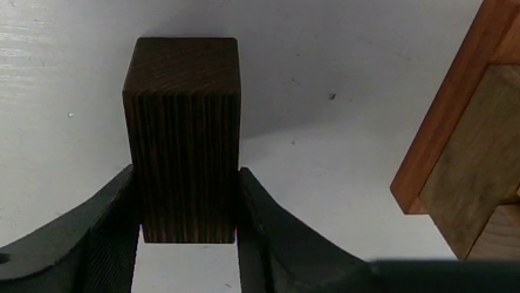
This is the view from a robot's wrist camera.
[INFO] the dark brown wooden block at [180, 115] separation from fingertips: 0.04 meters
